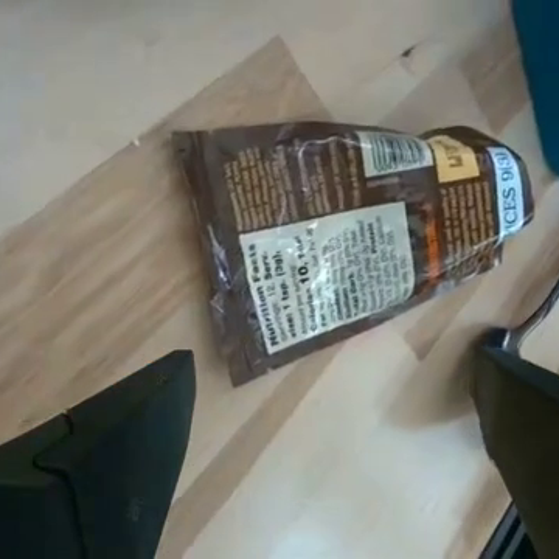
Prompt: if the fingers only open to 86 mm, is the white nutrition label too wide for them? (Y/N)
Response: N

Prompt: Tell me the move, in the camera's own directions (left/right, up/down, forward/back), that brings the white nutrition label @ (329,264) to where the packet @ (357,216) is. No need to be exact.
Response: right by 10 mm, then up by 17 mm, then back by 1 mm

